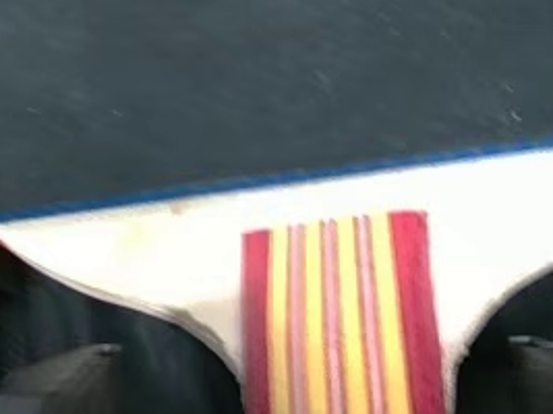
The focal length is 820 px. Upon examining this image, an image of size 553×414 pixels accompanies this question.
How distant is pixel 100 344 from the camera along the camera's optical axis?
0.124 metres

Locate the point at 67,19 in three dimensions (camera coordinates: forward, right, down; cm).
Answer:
(14.9, -3.8, -3.4)

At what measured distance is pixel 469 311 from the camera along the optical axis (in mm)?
112

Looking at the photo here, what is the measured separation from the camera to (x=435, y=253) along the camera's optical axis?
0.116 meters

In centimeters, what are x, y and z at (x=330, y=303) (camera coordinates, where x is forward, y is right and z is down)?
(11.4, 0.8, 1.4)

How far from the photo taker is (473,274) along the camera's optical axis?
11.4 centimetres

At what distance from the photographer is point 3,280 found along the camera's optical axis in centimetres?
13.3

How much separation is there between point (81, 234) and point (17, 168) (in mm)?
19

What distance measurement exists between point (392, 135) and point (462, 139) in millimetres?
10

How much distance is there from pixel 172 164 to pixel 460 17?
0.168ft

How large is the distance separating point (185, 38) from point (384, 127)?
1.55 inches

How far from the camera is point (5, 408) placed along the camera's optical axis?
0.077 meters

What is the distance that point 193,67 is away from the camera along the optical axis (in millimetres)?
139

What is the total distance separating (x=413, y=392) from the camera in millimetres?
105

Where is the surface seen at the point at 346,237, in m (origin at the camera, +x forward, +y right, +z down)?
(0.119, 0.010, 0.005)

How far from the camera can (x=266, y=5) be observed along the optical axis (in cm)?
14.1

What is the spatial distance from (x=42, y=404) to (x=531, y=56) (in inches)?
3.55

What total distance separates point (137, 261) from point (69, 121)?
1.23 inches
